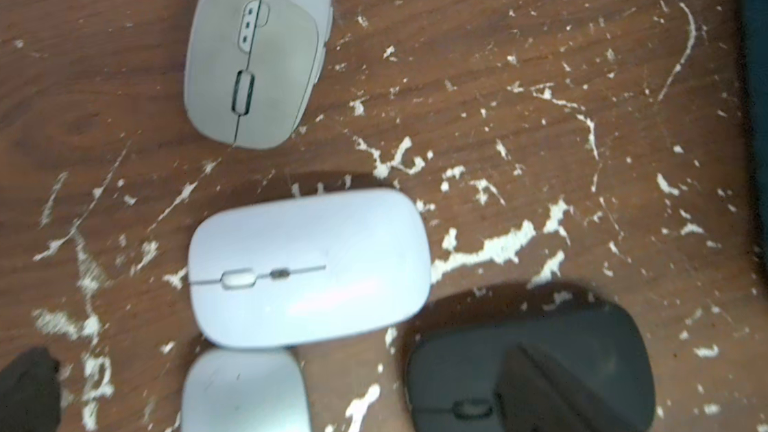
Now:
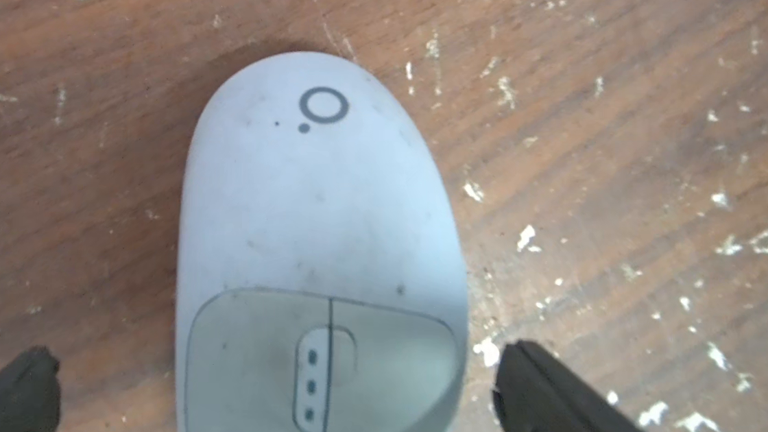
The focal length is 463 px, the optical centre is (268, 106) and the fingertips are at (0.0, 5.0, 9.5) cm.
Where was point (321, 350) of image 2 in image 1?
[254, 9]
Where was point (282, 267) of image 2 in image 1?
out of view
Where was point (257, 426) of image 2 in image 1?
[221, 45]
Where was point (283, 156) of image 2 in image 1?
out of view
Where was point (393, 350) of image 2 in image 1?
[286, 17]
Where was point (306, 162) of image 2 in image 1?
out of view
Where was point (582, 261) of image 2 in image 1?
[421, 72]
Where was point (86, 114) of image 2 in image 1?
out of view
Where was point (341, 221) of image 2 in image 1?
out of view
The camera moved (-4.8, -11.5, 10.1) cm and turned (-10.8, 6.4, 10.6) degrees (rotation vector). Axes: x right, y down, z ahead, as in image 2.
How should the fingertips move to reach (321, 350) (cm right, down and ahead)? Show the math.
Same point in image 1: (254, 9)
Lens distortion: small
Without the rotation = (254, 9) rotated by (10.8, -6.4, -10.6) degrees = (172, -79)
Disparity in y = -79 - 350 = -429 px
Pixels from centre = -79 - 106 = -185 px
Depth = (focal length · move down - pixels from centre · move ahead) / disparity = (463 · (-11.5) - (-185) · 10.1) / (-429) = (-5324.5 - (-1868.5)) / (-429) = -3456 / (-429) = 8.1 cm
Right of the camera ≈ 0.9 cm
Down from the camera ≈ 4.0 cm
From the fingertips = (right, down, depth) - fingertips = (0.9, 4.0, 8.1) - (0.0, 5.0, 9.5) = (0.9, -1.0, -1.4) cm
Between the fingers? maybe
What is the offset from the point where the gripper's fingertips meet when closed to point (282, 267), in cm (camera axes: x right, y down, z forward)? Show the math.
Same point in image 1: out of view, so can't triangulate
Depth ≈ 8.9 cm
Right of the camera ≈ 0.3 cm
Down from the camera ≈ 2.9 cm
From the fingertips = (right, down, depth) - fingertips = (0.3, 2.9, 8.9) - (0.0, 5.0, 9.5) = (0.3, -2.1, -0.6) cm
Between the fingers? no
